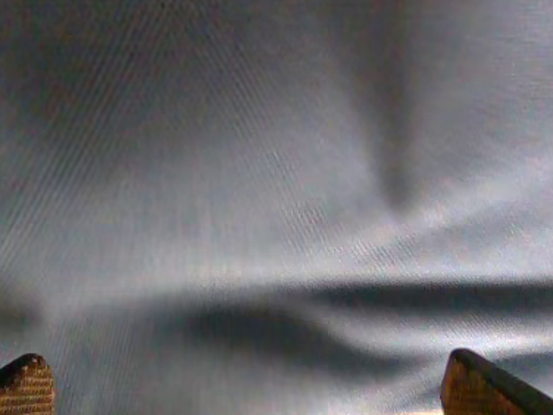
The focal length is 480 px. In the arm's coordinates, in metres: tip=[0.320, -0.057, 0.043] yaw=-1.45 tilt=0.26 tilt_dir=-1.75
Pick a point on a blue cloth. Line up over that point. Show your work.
Blue cloth: pixel (234, 162)
Going straight down, the gripper lands at: (189, 233)
Gap right in the image ≈ 0.014 m
Gap up in the image ≈ 0.022 m
Image right, in the arm's axes = (cos(yaw), sin(yaw)) = (cos(-1.45), sin(-1.45)) = (0.121, -0.993)
Image up, in the arm's axes = (-sin(yaw), cos(yaw)) = (0.993, 0.121)
Move = gap right × image right + gap up × image up = 0.014 × (0.121, -0.993) + 0.022 × (0.993, 0.121) = (0.024, -0.011) m
Goal = tip + move = (0.320, -0.057) + (0.024, -0.011) = (0.344, -0.068) m
Length of the move = √(0.024² + (-0.011)²) = 0.026 m
Lined up already (within 0.02 m)? 0.026 ≥ 0.02, so no
